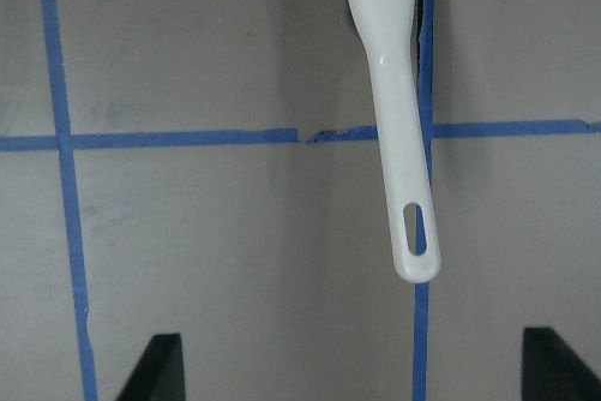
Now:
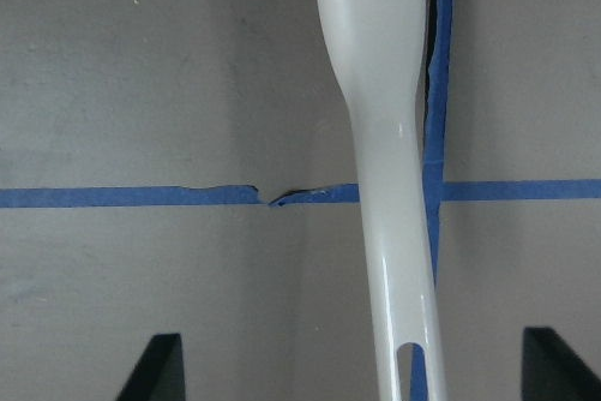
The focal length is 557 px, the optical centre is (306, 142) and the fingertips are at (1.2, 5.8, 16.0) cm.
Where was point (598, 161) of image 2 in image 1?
[544, 106]
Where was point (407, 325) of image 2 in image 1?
[410, 192]
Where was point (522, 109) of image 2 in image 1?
[487, 68]
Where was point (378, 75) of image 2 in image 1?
[386, 23]
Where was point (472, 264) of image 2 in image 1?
[456, 187]
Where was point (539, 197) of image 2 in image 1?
[503, 134]
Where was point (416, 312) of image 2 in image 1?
[416, 185]
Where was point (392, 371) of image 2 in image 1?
[401, 225]
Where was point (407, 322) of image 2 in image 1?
[410, 189]
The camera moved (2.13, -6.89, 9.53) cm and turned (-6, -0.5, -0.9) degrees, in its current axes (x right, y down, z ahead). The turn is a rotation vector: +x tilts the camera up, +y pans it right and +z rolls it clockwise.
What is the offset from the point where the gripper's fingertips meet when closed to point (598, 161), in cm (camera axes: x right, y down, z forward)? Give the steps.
Match in image 1: (544, 106)
Lens distortion: small
With the camera's turn undone = (544, 106) rotated by (6, 0.5, 0.9) degrees = (554, 50)
Disparity in y = 50 - 161 = -111 px
Pixels from centre = 50 - 142 = -92 px
Depth = (focal length × move down - pixels from centre × move ahead) / disparity = (557 × (-6.89) - (-92) × 9.53) / (-111) = (-3837.73 - (-876.76)) / (-111) = -2960.97 / (-111) = 26.7 cm
Right of the camera = (x - centre x) × depth / focal length = (598 - 306) × 26.7 / 557 = 14.0 cm
Down from the camera = (y - centre y) × depth / focal length = (161 - 142) × 26.7 / 557 = 0.9 cm
From the fingertips = (right, down, depth) - fingertips = (14.0, 0.9, 26.7) - (1.2, 5.8, 16.0) = (12.8, -4.9, 10.7) cm
If I closed now, would that point be between the fingertips? no
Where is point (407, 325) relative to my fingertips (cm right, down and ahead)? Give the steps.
Match in image 1: (410, 192)
Lens distortion: small
With the camera's turn undone = (410, 192) rotated by (6, 0.5, 0.9) degrees = (414, 135)
Disparity in y = 135 - 325 = -190 px
Pixels from centre = 135 - 142 = -7 px
Depth = (focal length × move down - pixels from centre × move ahead) / disparity = (557 × (-6.89) - (-7) × 9.53) / (-190) = (-3837.73 - (-66.71)) / (-190) = -3771.02 / (-190) = 19.8 cm
Right of the camera = (x - centre x) × depth / focal length = (407 - 306) × 19.8 / 557 = 3.6 cm
Down from the camera = (y - centre y) × depth / focal length = (325 - 142) × 19.8 / 557 = 6.5 cm
From the fingertips = (right, down, depth) - fingertips = (3.6, 6.5, 19.8) - (1.2, 5.8, 16.0) = (2.4, 0.7, 3.8) cm
If I closed now, would that point be between the fingertips? no
